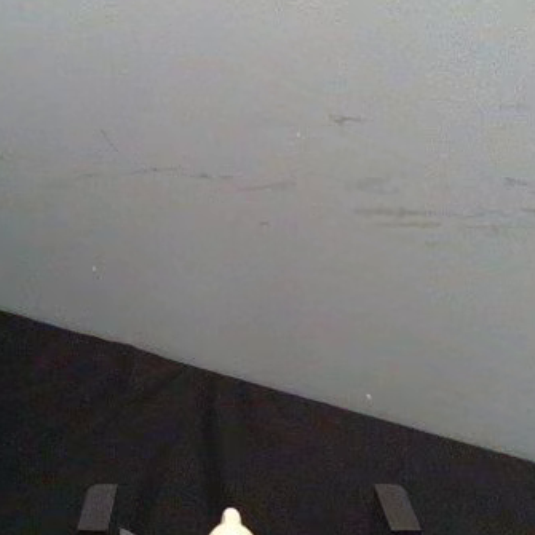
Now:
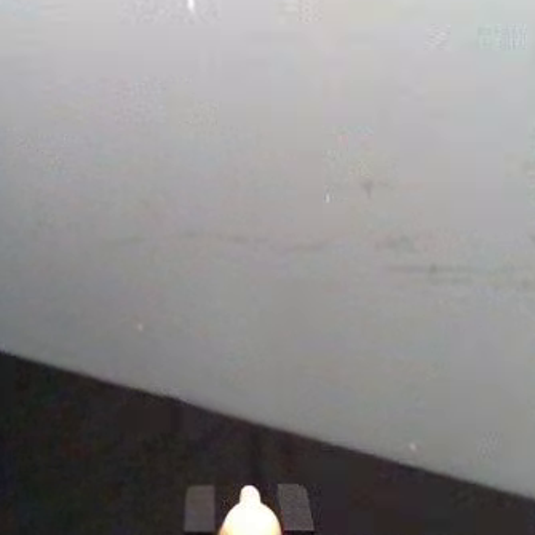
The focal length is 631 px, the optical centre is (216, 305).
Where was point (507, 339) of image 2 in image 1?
[472, 285]
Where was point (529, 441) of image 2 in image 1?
[486, 390]
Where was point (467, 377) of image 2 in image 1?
[429, 324]
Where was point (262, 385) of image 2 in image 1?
[219, 331]
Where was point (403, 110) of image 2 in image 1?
[383, 41]
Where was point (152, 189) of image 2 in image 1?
[113, 119]
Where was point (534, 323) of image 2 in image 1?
[500, 269]
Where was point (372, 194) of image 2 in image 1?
[345, 130]
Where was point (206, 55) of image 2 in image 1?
out of view
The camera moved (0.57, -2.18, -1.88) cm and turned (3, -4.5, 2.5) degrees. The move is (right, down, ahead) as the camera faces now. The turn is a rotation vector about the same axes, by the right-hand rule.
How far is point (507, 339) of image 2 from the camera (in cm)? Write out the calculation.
Match in image 1: (472, 285)
Lens distortion: small
Without the rotation = (472, 285) rotated by (-3, 4.5, -2.5) degrees = (531, 305)
Parallax in y = 305 - 339 = -34 px
Pixels from centre = 305 - 305 = 0 px
Depth = (focal length × move down - pixels from centre × move ahead) / parallax = (631 × (-2.18) - 0 × (-1.88)) / (-34) = (-1375.58 - 0) / (-34) = -1375.58 / (-34) = 40.5 cm
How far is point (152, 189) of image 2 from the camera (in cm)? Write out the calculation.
Match in image 1: (113, 119)
Lens distortion: small
Without the rotation = (113, 119) rotated by (-3, 4.5, -2.5) degrees = (157, 160)
Parallax in y = 160 - 189 = -29 px
Pixels from centre = 160 - 305 = -145 px
Depth = (focal length × move down - pixels from centre × move ahead) / parallax = (631 × (-2.18) - (-145) × (-1.88)) / (-29) = (-1375.58 - 272.6) / (-29) = -1648.18 / (-29) = 56.8 cm
